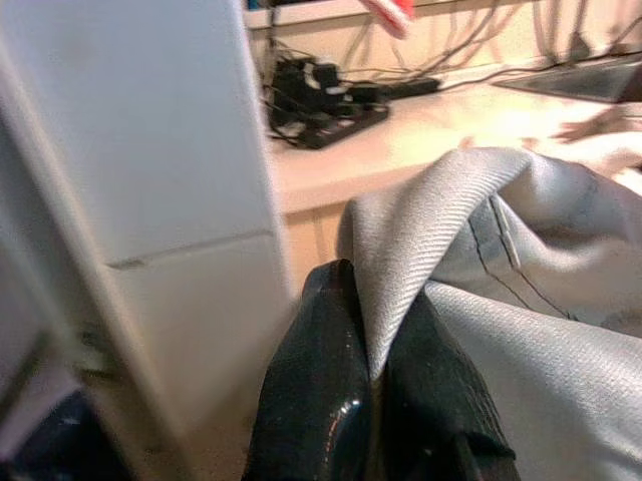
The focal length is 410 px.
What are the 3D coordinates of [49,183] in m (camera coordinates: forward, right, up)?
(0.243, -0.165, 0.034)

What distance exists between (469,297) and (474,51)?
3.720ft

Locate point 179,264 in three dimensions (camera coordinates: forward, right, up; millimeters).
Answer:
(306, -109, -18)

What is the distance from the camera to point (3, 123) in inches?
8.77

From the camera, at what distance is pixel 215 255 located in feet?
1.02

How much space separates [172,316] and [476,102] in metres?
0.75

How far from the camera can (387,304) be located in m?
0.07

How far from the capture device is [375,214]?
0.08 m

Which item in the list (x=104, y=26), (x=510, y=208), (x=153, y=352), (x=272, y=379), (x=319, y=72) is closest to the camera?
(x=272, y=379)

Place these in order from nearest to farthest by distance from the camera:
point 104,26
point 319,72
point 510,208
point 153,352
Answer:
point 510,208 → point 104,26 → point 153,352 → point 319,72

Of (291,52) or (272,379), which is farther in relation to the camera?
(291,52)

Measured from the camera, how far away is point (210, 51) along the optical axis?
24.7 centimetres

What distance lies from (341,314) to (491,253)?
0.169ft

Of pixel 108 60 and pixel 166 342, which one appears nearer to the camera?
pixel 108 60

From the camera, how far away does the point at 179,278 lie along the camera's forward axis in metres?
0.31

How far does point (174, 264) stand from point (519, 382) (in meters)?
0.27

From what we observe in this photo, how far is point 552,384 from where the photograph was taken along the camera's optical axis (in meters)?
0.07

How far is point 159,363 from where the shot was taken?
1.099ft

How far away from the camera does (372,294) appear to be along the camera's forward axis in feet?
0.22

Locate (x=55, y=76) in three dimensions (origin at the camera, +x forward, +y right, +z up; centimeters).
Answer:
(23.0, -15.3, 9.3)

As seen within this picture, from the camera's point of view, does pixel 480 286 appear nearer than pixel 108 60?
Yes

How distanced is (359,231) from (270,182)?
0.23 m

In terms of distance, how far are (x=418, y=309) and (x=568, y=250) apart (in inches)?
2.51
